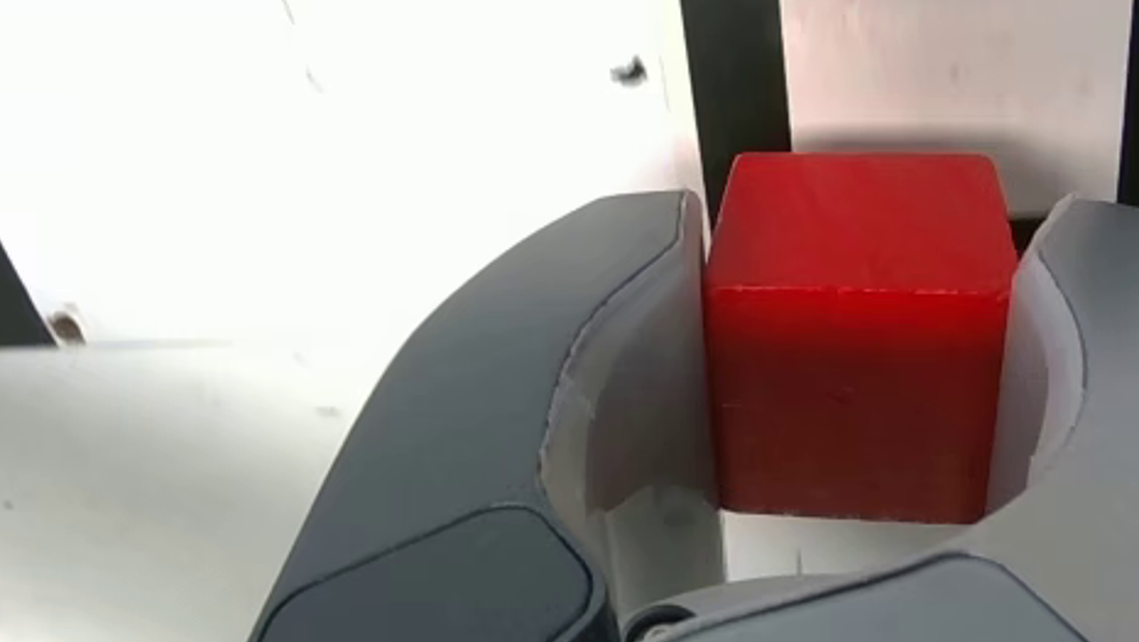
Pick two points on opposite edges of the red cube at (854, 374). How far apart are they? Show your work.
True size ≈ 5.4 cm
Opposite edges: (848, 519), (865, 152)
Size in pixels = √((865 - 848)² + (519 - 152)²) = 367 px
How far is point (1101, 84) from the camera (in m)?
0.17
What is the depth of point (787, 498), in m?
0.13
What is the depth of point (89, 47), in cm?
19.6
